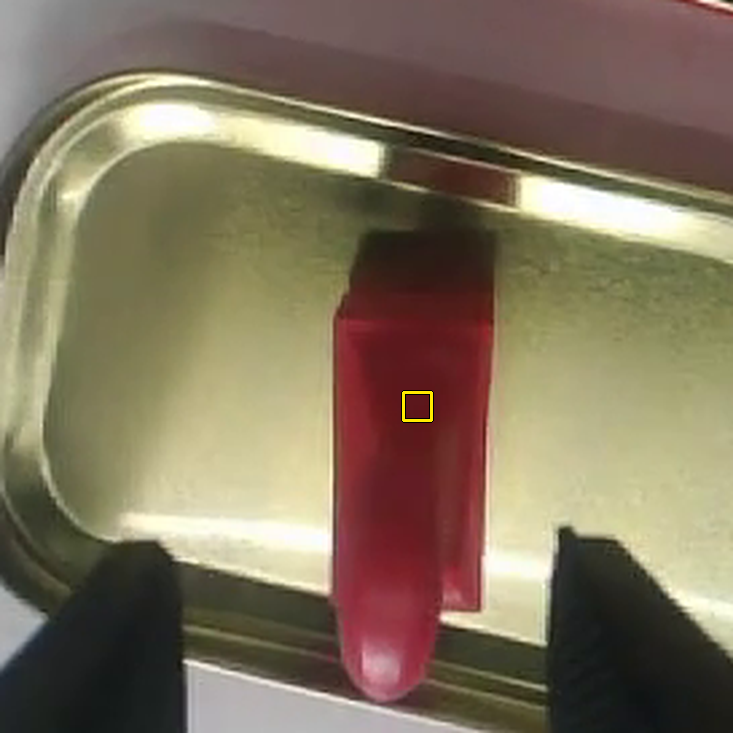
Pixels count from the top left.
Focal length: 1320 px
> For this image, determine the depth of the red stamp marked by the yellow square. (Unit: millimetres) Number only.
167
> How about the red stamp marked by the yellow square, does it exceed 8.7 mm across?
Yes
